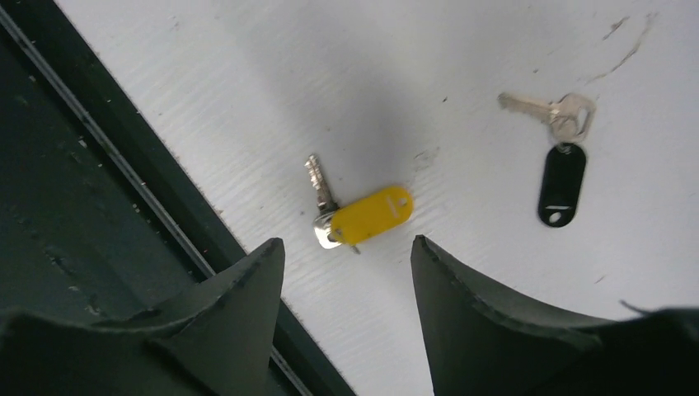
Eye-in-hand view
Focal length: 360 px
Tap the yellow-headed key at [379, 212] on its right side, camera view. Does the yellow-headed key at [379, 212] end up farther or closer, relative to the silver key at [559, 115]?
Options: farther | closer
farther
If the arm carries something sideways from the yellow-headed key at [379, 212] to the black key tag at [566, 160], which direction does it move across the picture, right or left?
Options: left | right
right
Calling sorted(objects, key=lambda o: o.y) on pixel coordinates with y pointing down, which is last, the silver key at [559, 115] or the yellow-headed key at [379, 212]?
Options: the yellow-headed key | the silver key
the yellow-headed key
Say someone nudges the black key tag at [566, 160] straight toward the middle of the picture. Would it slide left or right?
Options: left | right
left
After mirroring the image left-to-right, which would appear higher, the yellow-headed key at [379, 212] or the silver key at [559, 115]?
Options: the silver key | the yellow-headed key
the silver key
